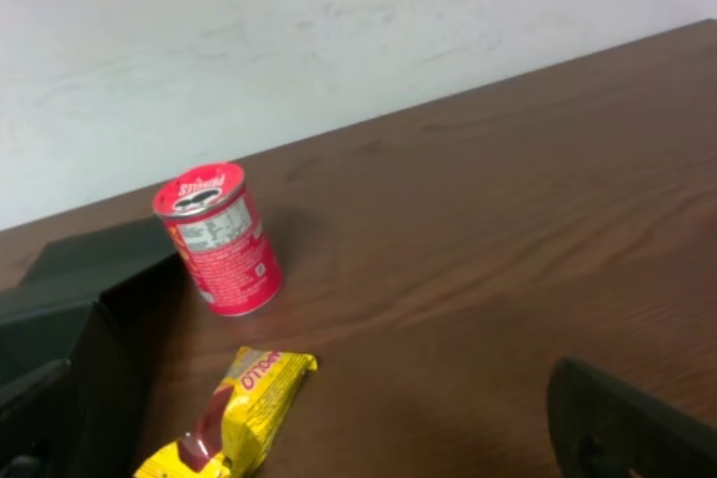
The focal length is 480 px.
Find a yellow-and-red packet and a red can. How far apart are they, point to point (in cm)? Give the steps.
Yellow-and-red packet: pixel (233, 416), depth ≈ 27.1 cm
Red can: pixel (220, 241), depth ≈ 34.4 cm
Gap across the image ≈ 9.8 cm
Depth gap = 34.4 - 27.1 = 7.3 cm
Distance = √(gap across the image² + depth gap²) = √(9.8² + 7.3²) = 12.2 cm
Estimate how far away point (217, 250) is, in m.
0.347
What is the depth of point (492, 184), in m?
0.431
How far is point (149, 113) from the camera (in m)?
0.608
